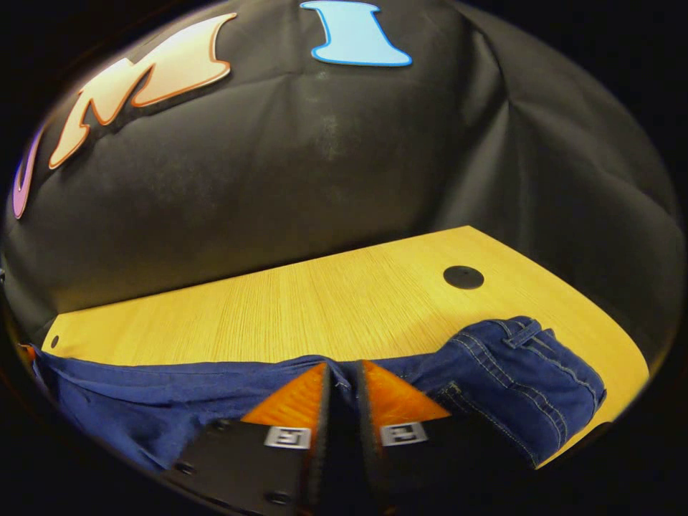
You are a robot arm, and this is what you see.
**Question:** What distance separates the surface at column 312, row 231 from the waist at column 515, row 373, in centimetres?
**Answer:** 30.0

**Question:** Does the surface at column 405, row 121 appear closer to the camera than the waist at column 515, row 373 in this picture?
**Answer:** No.

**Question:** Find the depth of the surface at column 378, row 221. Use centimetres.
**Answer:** 34.9

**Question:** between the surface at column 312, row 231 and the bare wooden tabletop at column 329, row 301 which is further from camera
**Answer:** surface at column 312, row 231

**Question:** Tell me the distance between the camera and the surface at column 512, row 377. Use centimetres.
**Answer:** 11.2

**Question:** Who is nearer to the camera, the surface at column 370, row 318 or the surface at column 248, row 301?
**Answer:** surface at column 370, row 318

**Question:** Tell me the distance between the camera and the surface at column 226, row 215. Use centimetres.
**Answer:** 26.1

